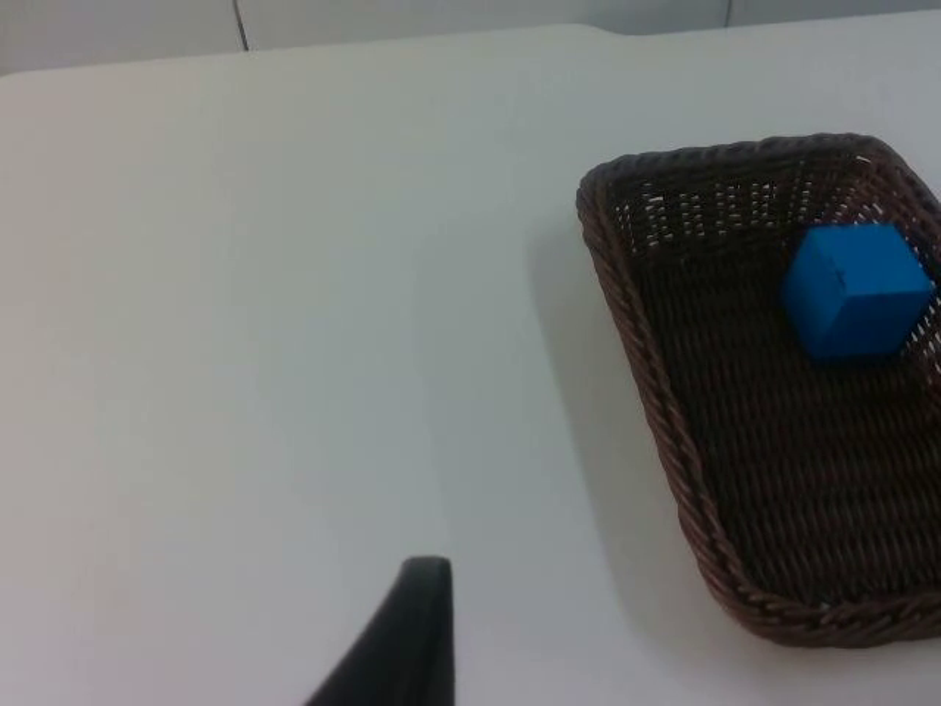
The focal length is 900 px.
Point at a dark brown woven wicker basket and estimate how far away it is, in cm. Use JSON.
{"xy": [802, 466], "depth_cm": 45.4}
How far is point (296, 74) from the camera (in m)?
0.702
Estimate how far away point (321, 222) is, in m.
0.590
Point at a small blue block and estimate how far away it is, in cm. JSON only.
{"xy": [857, 290], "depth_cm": 45.5}
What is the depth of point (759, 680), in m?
0.395
